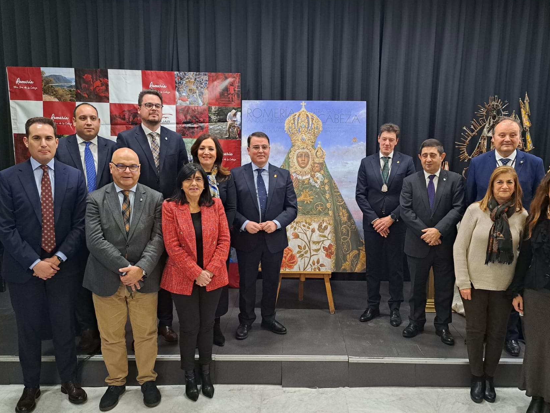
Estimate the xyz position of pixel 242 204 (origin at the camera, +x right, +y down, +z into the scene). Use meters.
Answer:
(-0.26, -0.02, 3.31)

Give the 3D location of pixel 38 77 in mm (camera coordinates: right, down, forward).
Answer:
(-2401, -1305, 4403)

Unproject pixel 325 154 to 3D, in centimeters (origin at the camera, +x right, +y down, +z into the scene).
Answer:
(52, -53, 421)

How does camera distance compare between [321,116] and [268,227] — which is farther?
[321,116]

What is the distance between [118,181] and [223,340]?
144 cm

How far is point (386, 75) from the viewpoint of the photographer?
4.77 meters

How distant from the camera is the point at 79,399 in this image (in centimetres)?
279

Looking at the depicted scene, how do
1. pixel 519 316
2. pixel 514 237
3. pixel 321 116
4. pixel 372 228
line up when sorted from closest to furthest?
pixel 514 237 → pixel 519 316 → pixel 372 228 → pixel 321 116

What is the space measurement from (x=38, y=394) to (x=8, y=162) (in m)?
3.14

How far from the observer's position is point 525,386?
98.6 inches

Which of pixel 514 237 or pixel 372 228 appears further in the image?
pixel 372 228

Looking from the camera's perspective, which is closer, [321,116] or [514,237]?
[514,237]

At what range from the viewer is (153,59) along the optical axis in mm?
4858

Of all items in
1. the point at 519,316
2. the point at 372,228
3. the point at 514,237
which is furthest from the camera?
the point at 372,228

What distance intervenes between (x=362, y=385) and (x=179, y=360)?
4.45 feet

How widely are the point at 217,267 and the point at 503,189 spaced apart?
6.26 ft

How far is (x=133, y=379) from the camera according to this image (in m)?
3.01

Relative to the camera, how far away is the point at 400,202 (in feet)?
10.9

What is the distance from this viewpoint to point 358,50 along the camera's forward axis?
473 cm

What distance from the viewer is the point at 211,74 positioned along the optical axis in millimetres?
4454

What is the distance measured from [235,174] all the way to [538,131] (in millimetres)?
3807

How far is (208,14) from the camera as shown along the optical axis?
4.82m

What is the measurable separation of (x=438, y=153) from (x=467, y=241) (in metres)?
0.83
